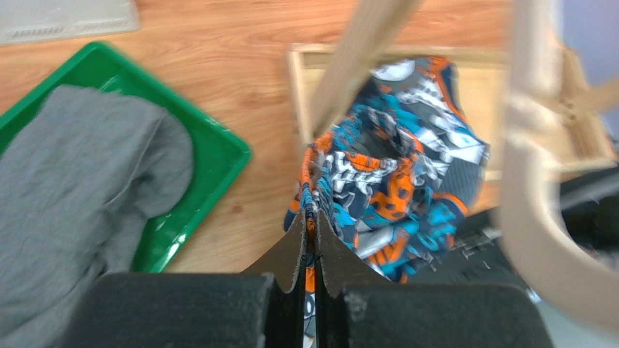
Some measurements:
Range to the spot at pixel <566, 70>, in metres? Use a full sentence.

The distance between the lens and the spot at pixel <566, 70> is 0.611 metres.

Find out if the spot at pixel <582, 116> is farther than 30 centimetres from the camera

yep

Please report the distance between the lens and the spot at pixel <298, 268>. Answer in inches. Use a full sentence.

In this image, the depth of the spot at pixel <298, 268> is roughly 3.3 inches.

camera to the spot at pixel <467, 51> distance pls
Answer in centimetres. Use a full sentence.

The spot at pixel <467, 51> is at a depth of 55.5 centimetres.

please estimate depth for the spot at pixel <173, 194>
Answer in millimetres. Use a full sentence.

In this image, the depth of the spot at pixel <173, 194> is roughly 380 millimetres.

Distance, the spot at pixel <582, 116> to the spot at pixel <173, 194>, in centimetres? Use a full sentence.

The direct distance between the spot at pixel <582, 116> and the spot at pixel <173, 194> works out to 71.3 centimetres.

